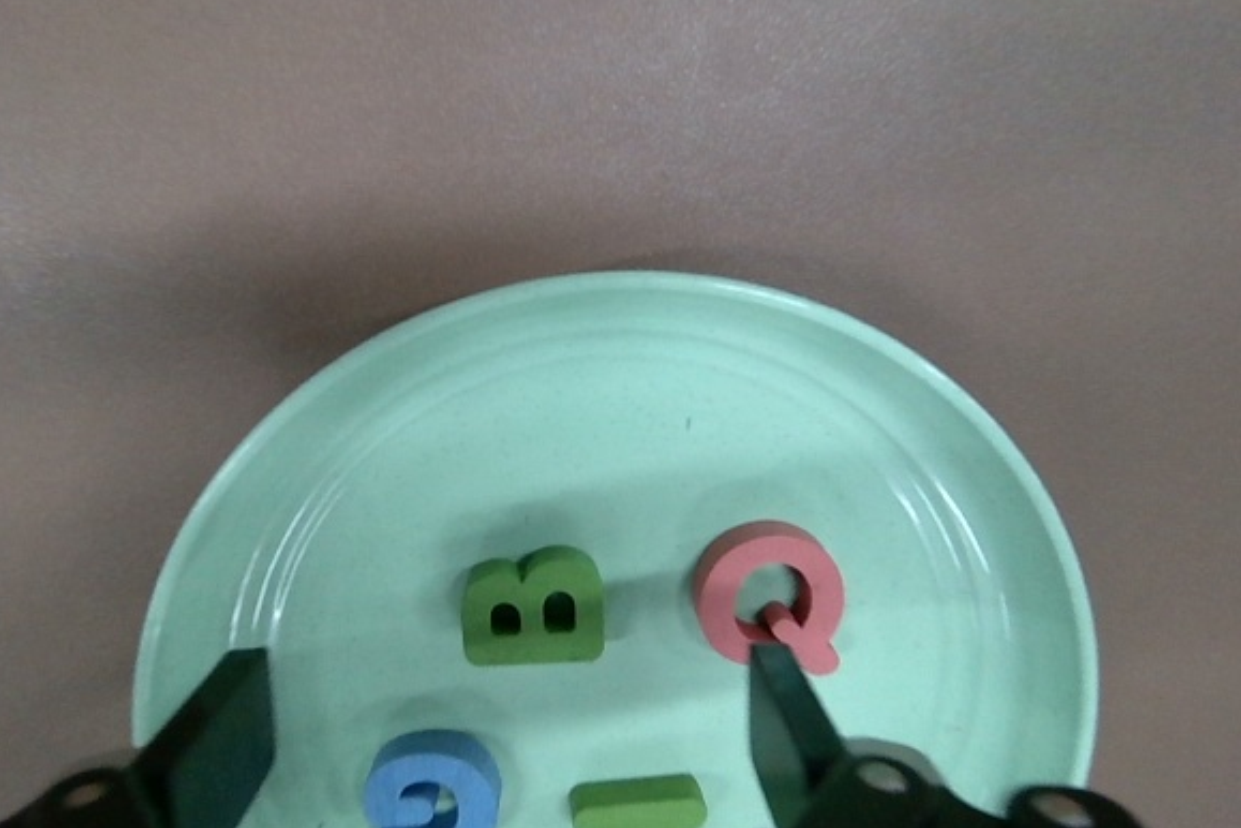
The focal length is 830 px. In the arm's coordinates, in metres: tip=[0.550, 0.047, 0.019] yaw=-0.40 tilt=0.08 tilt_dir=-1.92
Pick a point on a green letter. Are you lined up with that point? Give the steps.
Green letter: pixel (532, 612)
Where the gripper would land: (513, 623)
Error right in the picture ≈ 0.005 m
Error up in the picture ≈ 0.002 m
Picture right, in the arm's axes = (cos(yaw), sin(yaw)) = (cos(-0.40), sin(-0.40)) = (0.921, -0.389)
Picture up, in the arm's axes = (-sin(yaw), cos(yaw)) = (0.389, 0.921)
Move = error right × picture right + error up × picture up = 0.005 × (0.921, -0.389) + 0.002 × (0.389, 0.921) = (0.005, 0.000) m
Goal = tip + move = (0.550, 0.047) + (0.005, 0.000) = (0.555, 0.047) m
Length of the move = √(0.005² + 0.000²) = 0.005 m
Lined up (within 0.02 m)? 0.005 < 0.02, so yes
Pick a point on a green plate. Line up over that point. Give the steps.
Green plate: pixel (624, 419)
Where the gripper would land: (513, 623)
Error right in the picture ≈ 0.024 m
Error up in the picture ≈ 0.043 m
Picture right, in the arm's axes = (cos(yaw), sin(yaw)) = (cos(-0.40), sin(-0.40)) = (0.921, -0.389)
Picture up, in the arm's axes = (-sin(yaw), cos(yaw)) = (0.389, 0.921)
Move = error right × picture right + error up × picture up = 0.024 × (0.921, -0.389) + 0.043 × (0.389, 0.921) = (0.039, 0.030) m
Goal = tip + move = (0.550, 0.047) + (0.039, 0.030) = (0.589, 0.077) m
Length of the move = √(0.039² + 0.030²) = 0.049 m
Lined up already (within 0.02 m)? 0.049 ≥ 0.02, so no
